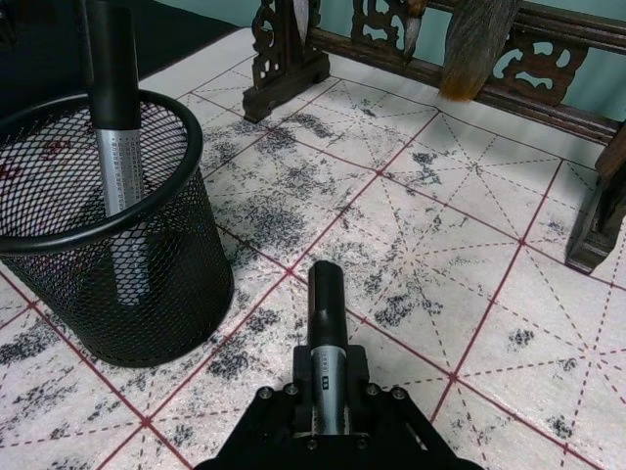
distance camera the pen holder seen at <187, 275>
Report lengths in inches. 6.4in
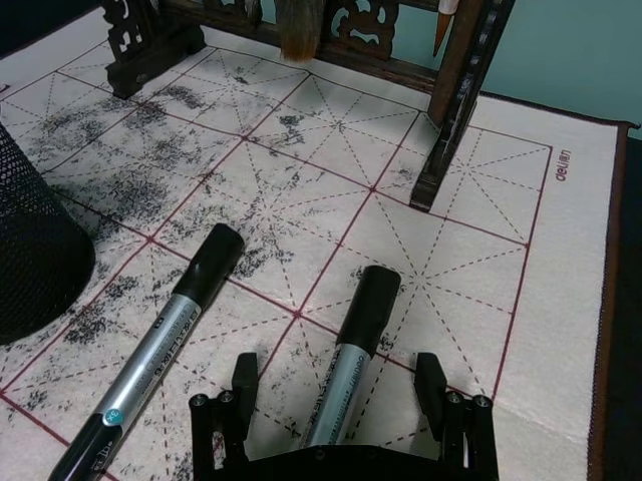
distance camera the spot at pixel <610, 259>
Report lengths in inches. 8.9in
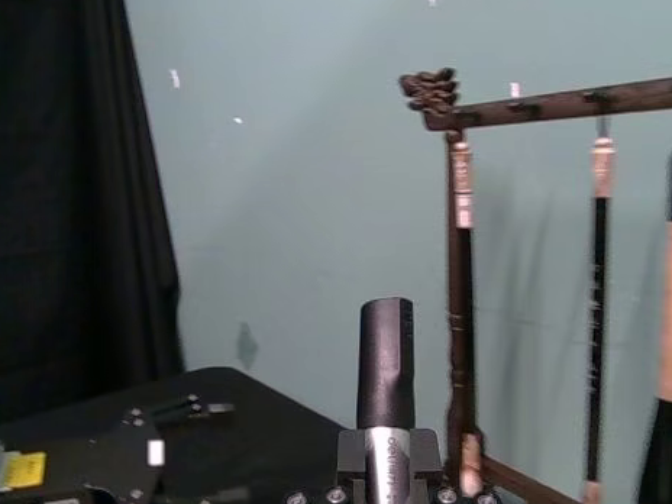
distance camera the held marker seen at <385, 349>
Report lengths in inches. 6.7in
